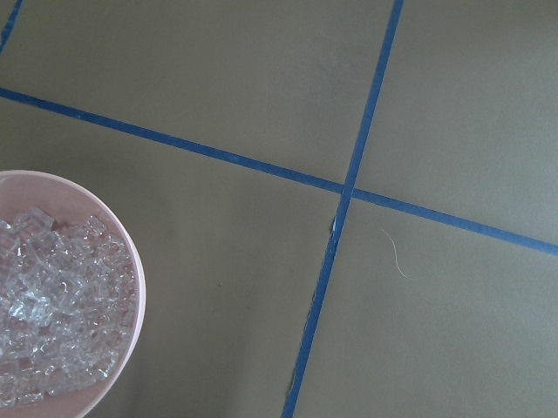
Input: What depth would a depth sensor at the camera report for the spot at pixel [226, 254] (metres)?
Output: 0.395m.
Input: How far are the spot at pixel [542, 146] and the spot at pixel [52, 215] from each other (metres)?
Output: 0.487m.
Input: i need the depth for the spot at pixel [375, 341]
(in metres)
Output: 0.383m.
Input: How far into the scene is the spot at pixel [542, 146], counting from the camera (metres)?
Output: 0.422m.
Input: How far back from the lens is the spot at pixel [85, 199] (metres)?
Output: 0.321m.
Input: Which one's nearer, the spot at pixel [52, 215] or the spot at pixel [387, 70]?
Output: The spot at pixel [52, 215].
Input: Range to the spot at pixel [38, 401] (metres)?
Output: 0.335m.
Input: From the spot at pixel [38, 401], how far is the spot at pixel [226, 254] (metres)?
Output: 0.198m.
